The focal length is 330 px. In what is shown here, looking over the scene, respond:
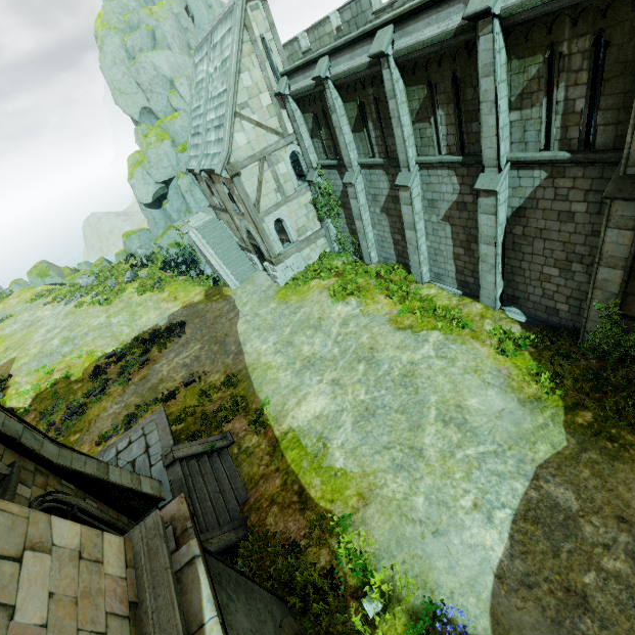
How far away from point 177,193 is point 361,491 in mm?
30183

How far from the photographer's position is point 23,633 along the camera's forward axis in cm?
289

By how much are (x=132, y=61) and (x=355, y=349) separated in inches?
1229

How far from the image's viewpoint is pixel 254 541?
29.3ft

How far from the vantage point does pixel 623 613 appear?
6377mm

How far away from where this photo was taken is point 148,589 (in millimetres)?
4268

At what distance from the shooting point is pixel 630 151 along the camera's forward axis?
24.8 feet

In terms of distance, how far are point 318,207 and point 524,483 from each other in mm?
16540

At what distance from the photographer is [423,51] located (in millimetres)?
10211

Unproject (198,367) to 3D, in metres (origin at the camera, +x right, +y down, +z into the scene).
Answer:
(-6.48, 2.74, 17.87)

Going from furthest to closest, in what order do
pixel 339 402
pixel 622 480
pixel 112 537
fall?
pixel 339 402 > pixel 622 480 > pixel 112 537

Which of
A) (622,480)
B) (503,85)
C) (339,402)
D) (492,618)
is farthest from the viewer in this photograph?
(339,402)

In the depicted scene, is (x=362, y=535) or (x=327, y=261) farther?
(x=327, y=261)

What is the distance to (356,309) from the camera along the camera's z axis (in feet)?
52.7

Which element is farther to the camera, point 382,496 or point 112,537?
point 382,496

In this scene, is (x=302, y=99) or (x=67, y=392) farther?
(x=67, y=392)

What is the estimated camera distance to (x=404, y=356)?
12656mm

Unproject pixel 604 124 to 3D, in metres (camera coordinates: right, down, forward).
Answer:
(6.97, -4.69, 7.94)

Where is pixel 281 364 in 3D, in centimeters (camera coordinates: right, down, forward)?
(-168, 222, 1541)

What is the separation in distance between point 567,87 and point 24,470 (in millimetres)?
16111

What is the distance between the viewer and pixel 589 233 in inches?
371

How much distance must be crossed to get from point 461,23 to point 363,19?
29.4 ft

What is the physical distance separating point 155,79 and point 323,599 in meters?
35.2
